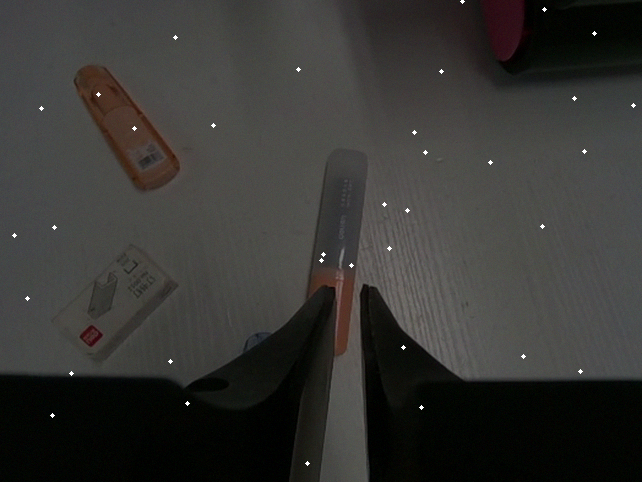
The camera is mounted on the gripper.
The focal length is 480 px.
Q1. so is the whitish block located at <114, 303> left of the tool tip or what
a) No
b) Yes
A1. b) Yes

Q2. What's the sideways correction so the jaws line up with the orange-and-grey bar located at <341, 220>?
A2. left: 1.0 cm

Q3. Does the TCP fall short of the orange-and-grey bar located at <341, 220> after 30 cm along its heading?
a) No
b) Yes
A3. a) No

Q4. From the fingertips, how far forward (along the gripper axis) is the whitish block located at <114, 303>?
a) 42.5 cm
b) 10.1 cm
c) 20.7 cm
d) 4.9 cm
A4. d) 4.9 cm

